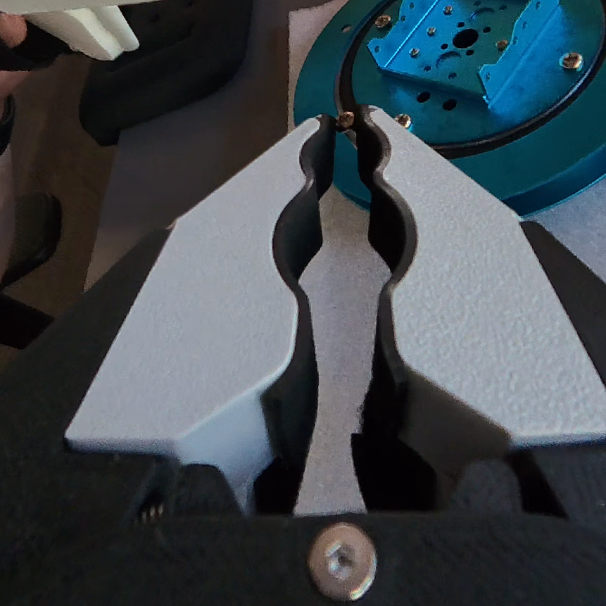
[request] Of the two, the surface at column 59, row 306 and the surface at column 234, row 364, which is closest to the camera?
[reply] The surface at column 234, row 364.
[request] Of the two, the surface at column 81, row 77 and the surface at column 493, row 288, which is closest to the camera?
[reply] The surface at column 493, row 288.
[request] Of the two, the surface at column 32, row 471 and the surface at column 349, row 264, which is closest to the camera?
[reply] The surface at column 32, row 471.
[request] Where along the depth axis is the surface at column 276, row 352, counting from the camera?
[reply] 7.8 centimetres.
[request] what is distance between the surface at column 234, row 364 and the surface at column 493, row 288
[reply] 3.8 centimetres.
[request] Tell me how far it is between the surface at column 32, row 471 and the surface at column 59, row 306.
[reply] 148.3 centimetres.
[request] Let me check the distance from the surface at column 81, row 77 to the surface at column 349, row 264.
[reply] 191.1 centimetres.
